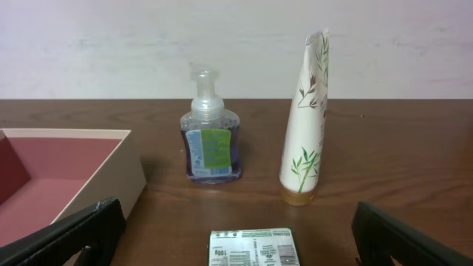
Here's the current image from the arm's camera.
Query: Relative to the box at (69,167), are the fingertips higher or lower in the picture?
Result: Lower.
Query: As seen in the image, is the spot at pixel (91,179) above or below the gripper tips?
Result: Above.
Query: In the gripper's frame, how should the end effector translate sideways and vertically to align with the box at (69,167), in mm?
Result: 246 mm left and 124 mm down.
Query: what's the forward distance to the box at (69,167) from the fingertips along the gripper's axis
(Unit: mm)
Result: About 227 mm.
